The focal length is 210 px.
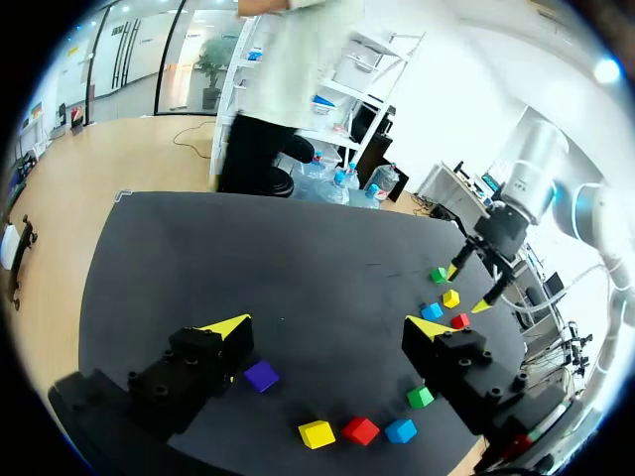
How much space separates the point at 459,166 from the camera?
217.6 centimetres

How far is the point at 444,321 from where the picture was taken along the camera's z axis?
1.305ft

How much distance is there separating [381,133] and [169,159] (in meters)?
2.024

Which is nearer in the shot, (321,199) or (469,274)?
(469,274)

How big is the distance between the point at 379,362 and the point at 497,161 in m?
3.651

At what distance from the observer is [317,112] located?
48.17 inches

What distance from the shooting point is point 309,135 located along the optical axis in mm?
1370

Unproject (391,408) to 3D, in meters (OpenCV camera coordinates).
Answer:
(0.097, 0.252, 0.233)

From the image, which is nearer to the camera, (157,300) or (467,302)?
(157,300)

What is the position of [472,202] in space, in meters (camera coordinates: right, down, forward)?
(2.149, -0.587, 2.508)

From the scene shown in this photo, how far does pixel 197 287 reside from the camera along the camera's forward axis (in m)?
0.249

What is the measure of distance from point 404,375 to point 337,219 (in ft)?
1.164

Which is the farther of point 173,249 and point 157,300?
point 173,249

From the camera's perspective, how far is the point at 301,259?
1.185 feet

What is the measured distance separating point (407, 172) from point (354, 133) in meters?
1.166

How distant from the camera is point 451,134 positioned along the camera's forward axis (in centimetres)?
213.6

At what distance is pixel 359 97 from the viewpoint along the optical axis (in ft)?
3.974

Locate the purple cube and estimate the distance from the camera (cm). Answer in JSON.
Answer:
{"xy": [260, 375], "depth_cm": 18.8}
